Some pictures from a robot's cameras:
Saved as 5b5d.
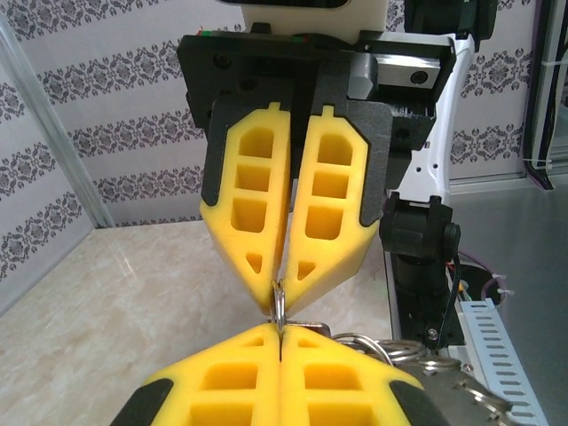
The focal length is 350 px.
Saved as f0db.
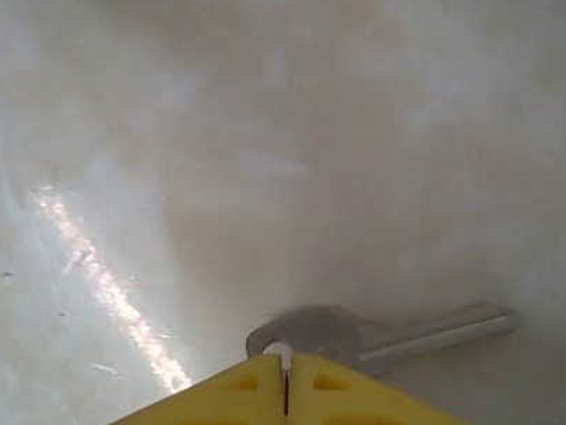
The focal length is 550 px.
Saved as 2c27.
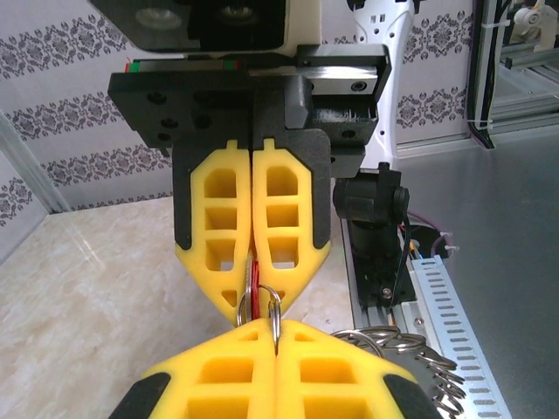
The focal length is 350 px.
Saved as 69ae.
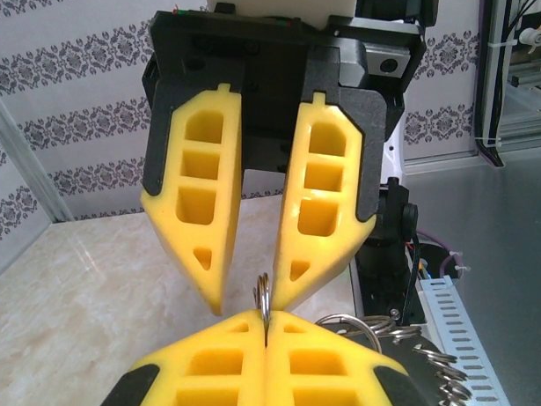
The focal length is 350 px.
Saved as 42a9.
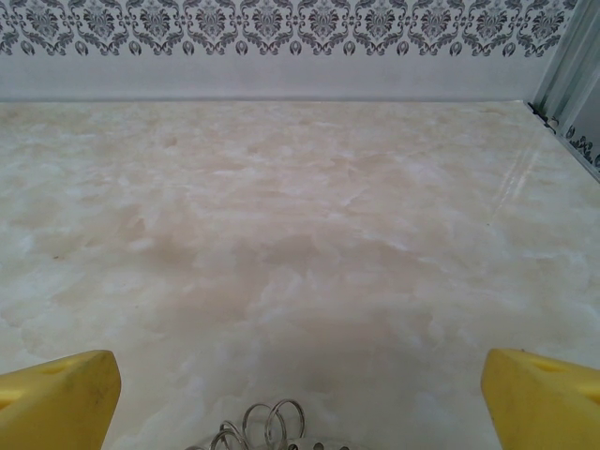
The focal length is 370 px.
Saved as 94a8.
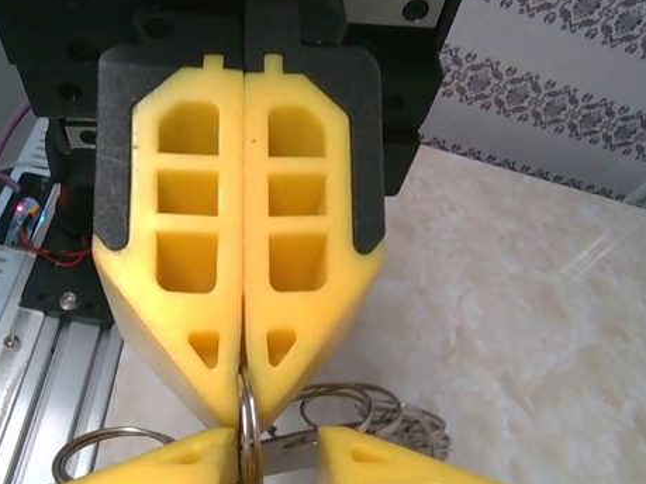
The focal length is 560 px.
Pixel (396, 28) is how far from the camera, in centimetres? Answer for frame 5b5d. about 60.4 cm
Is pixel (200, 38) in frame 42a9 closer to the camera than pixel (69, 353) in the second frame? no
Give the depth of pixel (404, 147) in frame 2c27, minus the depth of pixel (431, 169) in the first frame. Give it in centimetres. 32.1 cm
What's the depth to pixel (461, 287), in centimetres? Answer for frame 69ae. about 45.0 cm
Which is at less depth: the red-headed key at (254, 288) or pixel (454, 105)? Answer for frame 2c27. the red-headed key at (254, 288)
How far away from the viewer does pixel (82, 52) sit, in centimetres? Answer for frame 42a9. about 40.8 cm
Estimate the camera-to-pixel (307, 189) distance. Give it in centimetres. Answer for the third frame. about 11.4 cm
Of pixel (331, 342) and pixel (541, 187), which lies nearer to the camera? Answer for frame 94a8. pixel (331, 342)
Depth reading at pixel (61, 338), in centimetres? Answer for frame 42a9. about 20.2 cm
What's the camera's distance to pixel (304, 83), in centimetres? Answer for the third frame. about 11.9 cm
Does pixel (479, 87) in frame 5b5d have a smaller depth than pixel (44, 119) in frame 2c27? yes
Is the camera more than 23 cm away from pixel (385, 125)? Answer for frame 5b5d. no
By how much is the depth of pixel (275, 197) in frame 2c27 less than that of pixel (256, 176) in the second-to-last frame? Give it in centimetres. 19.5 cm
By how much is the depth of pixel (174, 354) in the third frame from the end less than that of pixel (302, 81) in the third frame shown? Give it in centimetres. 5.0 cm
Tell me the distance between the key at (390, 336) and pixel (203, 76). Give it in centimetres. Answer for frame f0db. about 6.9 cm
